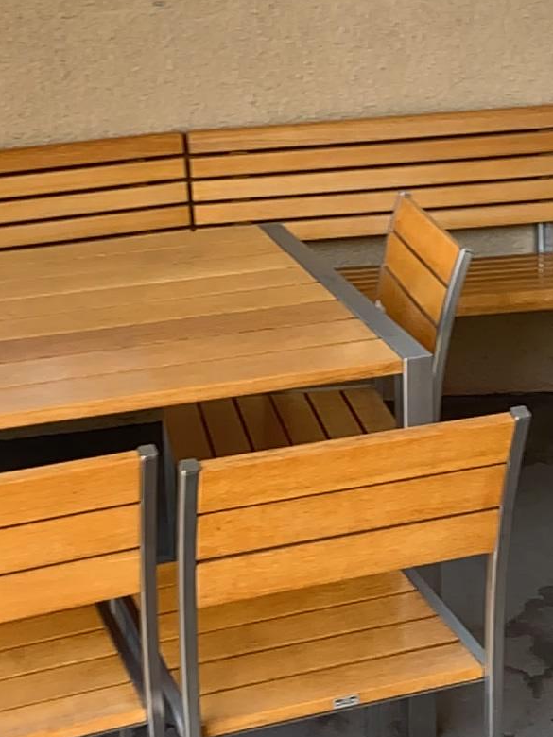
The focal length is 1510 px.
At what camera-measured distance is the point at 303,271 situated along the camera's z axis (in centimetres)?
324

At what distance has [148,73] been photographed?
383 cm

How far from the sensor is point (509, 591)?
319 cm

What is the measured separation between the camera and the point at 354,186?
13.0ft

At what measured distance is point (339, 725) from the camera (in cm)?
272

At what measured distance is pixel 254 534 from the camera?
1836 millimetres

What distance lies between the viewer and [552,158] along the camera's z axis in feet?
13.0

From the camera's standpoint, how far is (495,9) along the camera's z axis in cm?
390

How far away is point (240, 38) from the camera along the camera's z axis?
385cm
